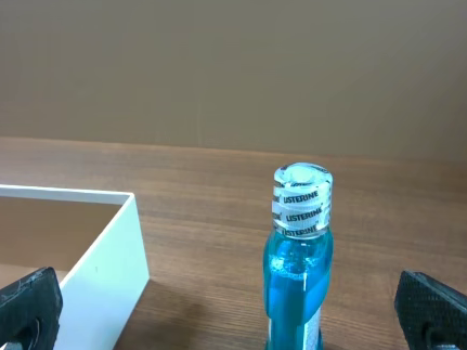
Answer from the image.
**How far is the bottle @ (299, 245) from where the fingertips are in millimeters? Reply in plain English.**
The straight-line distance between the gripper tips and the bottle @ (299, 245) is 97 mm.

